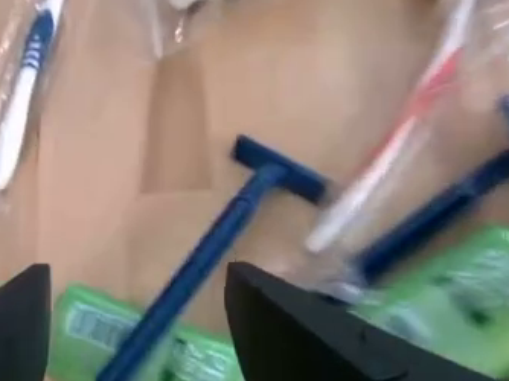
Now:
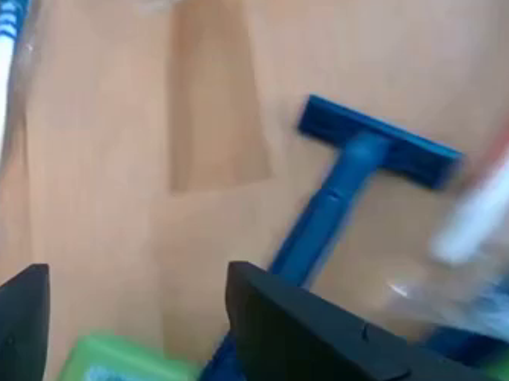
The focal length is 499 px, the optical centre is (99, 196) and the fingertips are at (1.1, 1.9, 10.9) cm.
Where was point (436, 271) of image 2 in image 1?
[306, 257]
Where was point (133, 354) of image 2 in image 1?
[105, 300]
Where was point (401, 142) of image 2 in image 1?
[295, 172]
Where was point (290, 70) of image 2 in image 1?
[230, 115]
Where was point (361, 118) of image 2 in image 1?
[271, 153]
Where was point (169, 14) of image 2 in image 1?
[151, 67]
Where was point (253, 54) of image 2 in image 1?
[206, 102]
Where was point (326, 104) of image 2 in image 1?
[249, 142]
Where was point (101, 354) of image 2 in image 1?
[82, 298]
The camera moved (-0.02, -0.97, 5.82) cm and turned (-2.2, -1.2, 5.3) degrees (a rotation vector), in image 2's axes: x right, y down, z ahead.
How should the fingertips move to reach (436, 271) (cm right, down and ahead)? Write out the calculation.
Same point in image 1: (306, 257)
Lens distortion: small
With the camera's turn undone = (306, 257) rotated by (2.2, 1.2, -5.3) degrees = (322, 218)
Parallax in x = 322 - 436 = -114 px
Pixels from centre = 322 - 99 = 223 px
Depth = (focal length × move right - pixels from centre × move ahead) / parallax = (499 × (-0.02) - 223 × 5.82) / (-114) = (-9.98 - 1297.86) / (-114) = -1307.84 / (-114) = 11.5 cm
Right of the camera ≈ 7.9 cm
Down from the camera ≈ 1.8 cm
Offset = (right, down, depth) - fingertips = (7.9, 1.8, 11.5) - (1.1, 1.9, 10.9) = (6.8, -0.1, 0.6) cm
Between the fingers? no
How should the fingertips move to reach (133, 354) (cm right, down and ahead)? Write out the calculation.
Same point in image 1: (105, 300)
Lens distortion: small
With the camera's turn undone = (105, 300) rotated by (2.2, 1.2, -5.3) degrees = (124, 279)
Parallax in y = 279 - 354 = -75 px
Pixels from centre = 279 - 196 = 83 px
Depth = (focal length × move down - pixels from centre × move ahead) / parallax = (499 × (-0.97) - 83 × 5.82) / (-75) = (-484.03 - 483.06) / (-75) = -967.09 / (-75) = 12.9 cm
Right of the camera = (x - centre x) × depth / focal length = (133 - 99) × 12.9 / 499 = 0.9 cm
Down from the camera = (y - centre y) × depth / focal length = (354 - 196) × 12.9 / 499 = 4.1 cm
Offset = (right, down, depth) - fingertips = (0.9, 4.1, 12.9) - (1.1, 1.9, 10.9) = (-0.2, 2.2, 2.0) cm
Between the fingers? no
